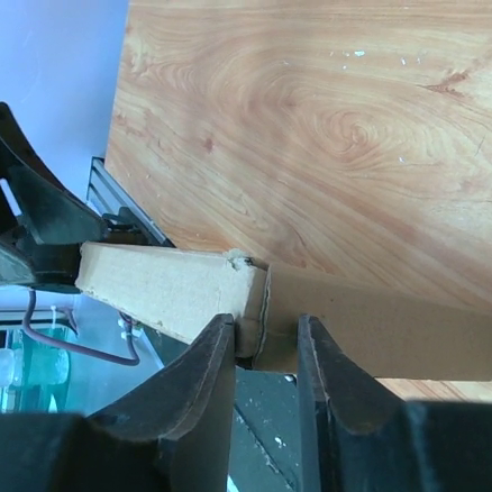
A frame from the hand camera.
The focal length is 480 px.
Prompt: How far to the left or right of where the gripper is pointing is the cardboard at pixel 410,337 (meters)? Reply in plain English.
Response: 0.061 m right, roughly.

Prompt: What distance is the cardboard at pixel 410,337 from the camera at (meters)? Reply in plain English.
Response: Estimated at 0.182 m.

